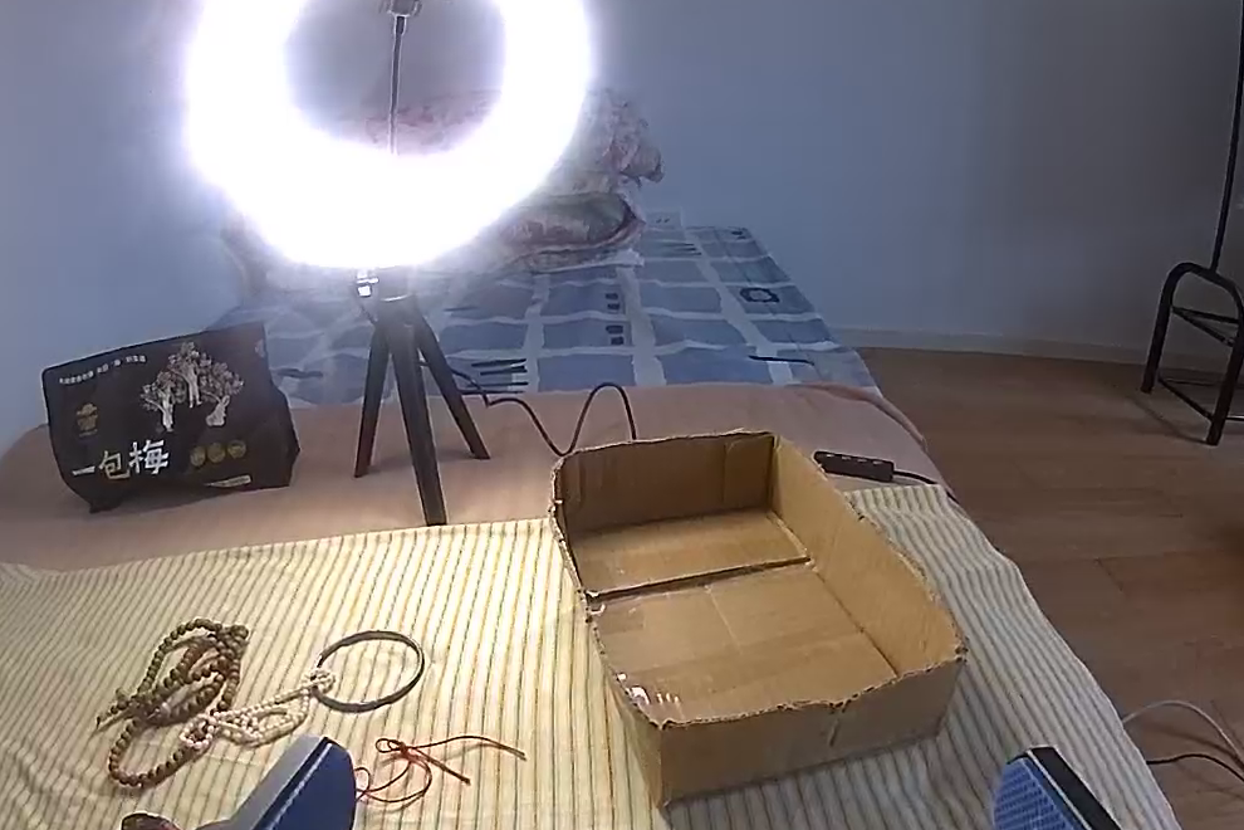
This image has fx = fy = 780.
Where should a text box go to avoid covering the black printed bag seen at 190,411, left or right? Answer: Right
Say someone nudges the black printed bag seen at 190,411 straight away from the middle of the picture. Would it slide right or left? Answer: Left
